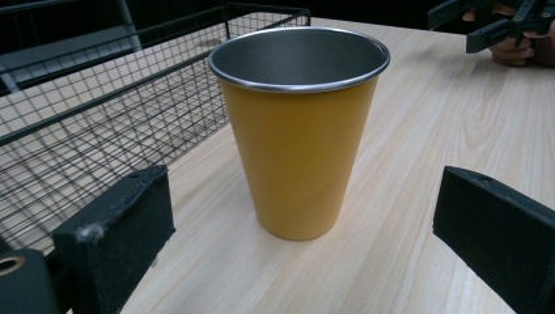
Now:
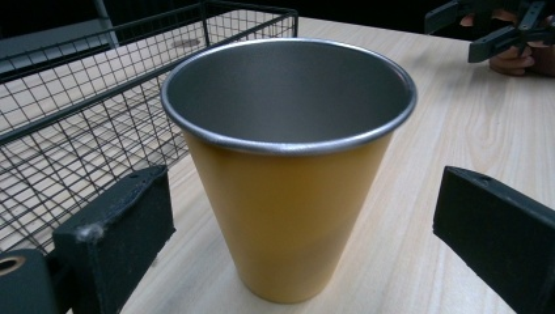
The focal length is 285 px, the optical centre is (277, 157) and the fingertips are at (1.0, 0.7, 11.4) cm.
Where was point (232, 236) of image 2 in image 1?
[254, 178]
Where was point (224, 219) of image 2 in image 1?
[248, 159]
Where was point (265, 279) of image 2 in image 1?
[279, 222]
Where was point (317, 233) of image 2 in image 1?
[322, 173]
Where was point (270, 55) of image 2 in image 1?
[285, 40]
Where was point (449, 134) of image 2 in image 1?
[447, 116]
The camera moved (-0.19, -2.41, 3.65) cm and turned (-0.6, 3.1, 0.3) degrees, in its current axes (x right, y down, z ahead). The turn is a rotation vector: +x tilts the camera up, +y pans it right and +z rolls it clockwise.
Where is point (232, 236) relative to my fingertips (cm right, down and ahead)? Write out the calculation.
Same point in image 1: (254, 178)
Lens distortion: small
Without the rotation = (254, 178) rotated by (0.6, -3.1, -0.3) degrees = (239, 175)
Disparity in y = 175 - 236 = -61 px
Pixels from centre = 175 - 157 = 18 px
Depth = (focal length · move down - pixels from centre · move ahead) / disparity = (285 · (-2.41) - 18 · 3.65) / (-61) = (-686.85 - 65.7) / (-61) = -752.55 / (-61) = 12.3 cm
Right of the camera = (x - centre x) · depth / focal length = (232 - 277) · 12.3 / 285 = -1.9 cm
Down from the camera = (y - centre y) · depth / focal length = (236 - 157) · 12.3 / 285 = 3.4 cm
Offset = (right, down, depth) - fingertips = (-1.9, 3.4, 12.3) - (1.0, 0.7, 11.4) = (-2.9, 2.7, 0.9) cm
Between the fingers? no
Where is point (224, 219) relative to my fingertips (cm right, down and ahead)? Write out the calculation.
Same point in image 1: (248, 159)
Lens distortion: small
Without the rotation = (248, 159) rotated by (0.6, -3.1, -0.3) degrees = (232, 156)
Disparity in y = 156 - 219 = -63 px
Pixels from centre = 156 - 157 = -1 px
Depth = (focal length · move down - pixels from centre · move ahead) / disparity = (285 · (-2.41) - (-1) · 3.65) / (-63) = (-686.85 - (-3.65)) / (-63) = -683.2 / (-63) = 10.8 cm
Right of the camera = (x - centre x) · depth / focal length = (224 - 277) · 10.8 / 285 = -2.0 cm
Down from the camera = (y - centre y) · depth / focal length = (219 - 157) · 10.8 / 285 = 2.3 cm
Offset = (right, down, depth) - fingertips = (-2.0, 2.3, 10.8) - (1.0, 0.7, 11.4) = (-3.0, 1.6, -0.6) cm
Between the fingers? maybe
